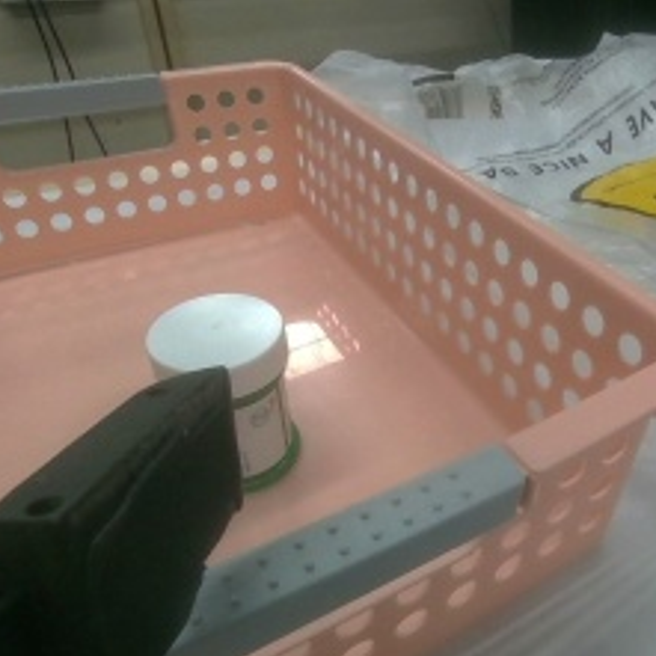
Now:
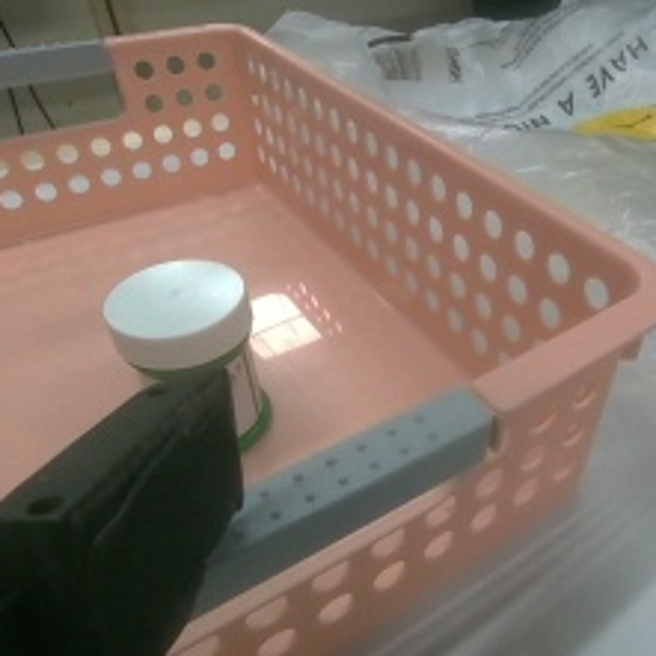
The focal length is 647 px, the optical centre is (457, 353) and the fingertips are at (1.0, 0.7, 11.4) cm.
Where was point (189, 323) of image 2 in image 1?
[227, 357]
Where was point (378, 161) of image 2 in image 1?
[417, 203]
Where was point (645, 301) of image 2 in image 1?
out of view
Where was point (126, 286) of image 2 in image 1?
[169, 316]
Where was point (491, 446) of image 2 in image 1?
[520, 504]
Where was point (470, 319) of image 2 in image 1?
[501, 363]
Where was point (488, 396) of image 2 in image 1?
[522, 455]
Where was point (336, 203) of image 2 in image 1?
[374, 239]
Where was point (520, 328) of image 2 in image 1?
[552, 376]
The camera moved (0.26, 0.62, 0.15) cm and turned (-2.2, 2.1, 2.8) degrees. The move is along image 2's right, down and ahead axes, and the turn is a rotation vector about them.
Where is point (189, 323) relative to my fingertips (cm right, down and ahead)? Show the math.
Same point in image 1: (227, 357)
Lens distortion: small
With the camera's turn undone = (227, 357) rotated by (2.2, -2.1, -2.8) degrees = (200, 344)
Shift in y = 344 - 323 = 21 px
Pixels from centre = 344 - 353 = -9 px
Depth = (focal length × move down - pixels from centre × move ahead) / shift = (647 × 0.62 - (-9) × 0.15) / 21 = (401.14 - (-1.35)) / 21 = 402.49 / 21 = 19.2 cm
Right of the camera = (x - centre x) × depth / focal length = (189 - 457) × 19.2 / 647 = -8.0 cm
Down from the camera = (y - centre y) × depth / focal length = (323 - 353) × 19.2 / 647 = -0.9 cm
From the fingertips = (right, down, depth) - fingertips = (-8.0, -0.9, 19.2) - (1.0, 0.7, 11.4) = (-9.0, -1.6, 7.8) cm
Is that point where the fingertips would close? no
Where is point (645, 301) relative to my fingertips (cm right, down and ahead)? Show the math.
Same point in image 1: out of view, so can't triangulate
Estimated depth ≈ 15.2 cm
Right of the camera = (x - centre x) × depth / focal length = (645 - 457) × 15.2 / 647 = 4.4 cm
Down from the camera = (y - centre y) × depth / focal length = (301 - 353) × 15.2 / 647 = -1.2 cm
From the fingertips = (right, down, depth) - fingertips = (4.4, -1.2, 15.2) - (1.0, 0.7, 11.4) = (3.4, -1.9, 3.8) cm
Is that point where the fingertips would close? no
